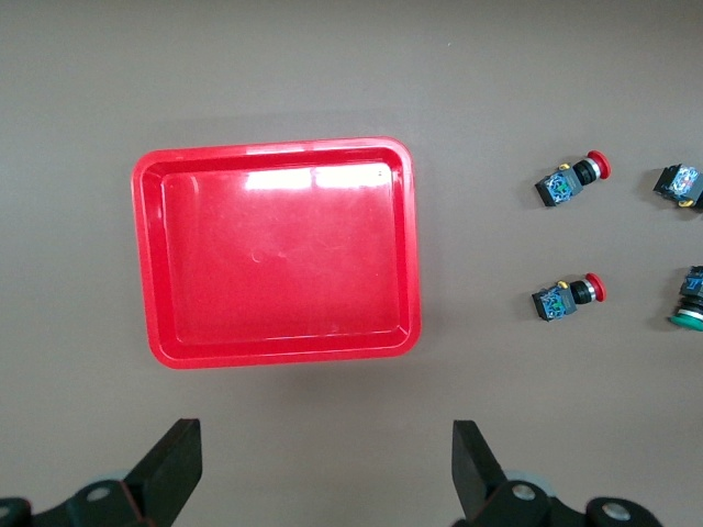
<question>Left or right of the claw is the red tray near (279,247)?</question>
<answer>left</answer>
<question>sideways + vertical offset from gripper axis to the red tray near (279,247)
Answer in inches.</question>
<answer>left by 3.4in, up by 2.2in</answer>
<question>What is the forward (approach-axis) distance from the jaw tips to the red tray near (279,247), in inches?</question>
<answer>14.9in</answer>
